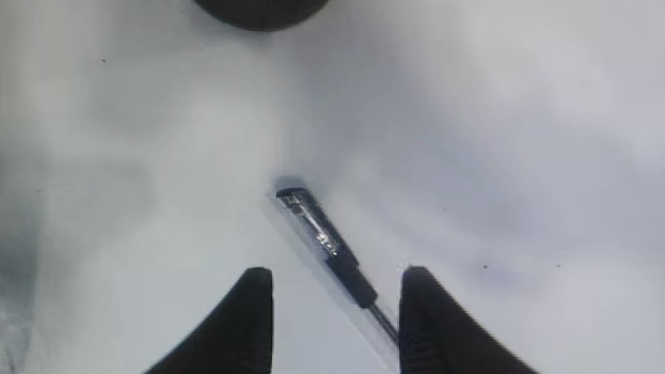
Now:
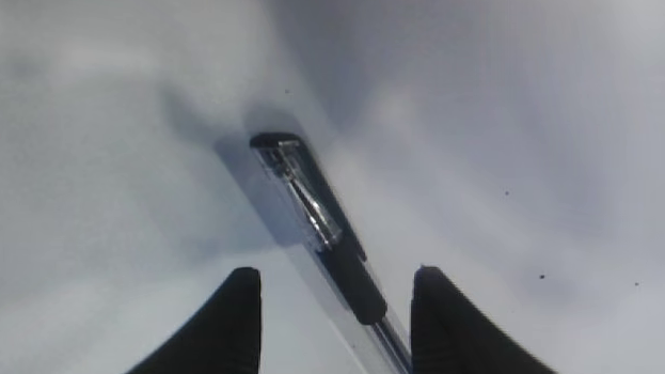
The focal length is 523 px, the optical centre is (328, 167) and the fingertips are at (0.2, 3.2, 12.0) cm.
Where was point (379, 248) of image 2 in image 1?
[366, 256]
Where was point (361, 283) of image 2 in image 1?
[356, 277]
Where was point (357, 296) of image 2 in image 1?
[354, 287]
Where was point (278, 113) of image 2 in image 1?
[293, 177]
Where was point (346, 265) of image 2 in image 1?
[345, 269]
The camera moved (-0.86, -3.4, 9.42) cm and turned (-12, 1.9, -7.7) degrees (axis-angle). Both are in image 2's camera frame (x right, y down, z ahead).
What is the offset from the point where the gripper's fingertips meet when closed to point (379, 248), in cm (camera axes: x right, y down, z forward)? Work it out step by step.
Match in image 1: (366, 256)
Lens distortion: small
Without the rotation = (366, 256) rotated by (12, -1.9, 7.7) degrees = (343, 149)
Parallax in y = 149 - 248 = -99 px
Pixels from centre = 149 - 167 = -18 px
Depth = (focal length * move down - pixels from centre * move ahead) / parallax = (523 * (-3.4) - (-18) * 9.42) / (-99) = (-1778.2 - (-169.56)) / (-99) = -1608.64 / (-99) = 16.2 cm
Right of the camera = (x - centre x) * depth / focal length = (379 - 328) * 16.2 / 523 = 1.6 cm
Down from the camera = (y - centre y) * depth / focal length = (248 - 167) * 16.2 / 523 = 2.5 cm
From the fingertips = (right, down, depth) - fingertips = (1.6, 2.5, 16.2) - (0.2, 3.2, 12.0) = (1.4, -0.7, 4.2) cm
Would the fingertips close on that exact spot? no
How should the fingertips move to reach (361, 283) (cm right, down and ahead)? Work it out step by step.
Match in image 1: (356, 277)
Lens distortion: small
Without the rotation = (356, 277) rotated by (12, -1.9, 7.7) degrees = (331, 168)
Parallax in y = 168 - 283 = -115 px
Pixels from centre = 168 - 167 = 1 px
Depth = (focal length * move down - pixels from centre * move ahead) / parallax = (523 * (-3.4) - 1 * 9.42) / (-115) = (-1778.2 - 9.42) / (-115) = -1787.62 / (-115) = 15.5 cm
Right of the camera = (x - centre x) * depth / focal length = (361 - 328) * 15.5 / 523 = 1.0 cm
Down from the camera = (y - centre y) * depth / focal length = (283 - 167) * 15.5 / 523 = 3.4 cm
From the fingertips = (right, down, depth) - fingertips = (1.0, 3.4, 15.5) - (0.2, 3.2, 12.0) = (0.8, 0.2, 3.5) cm
Would the fingertips close on that exact spot? no
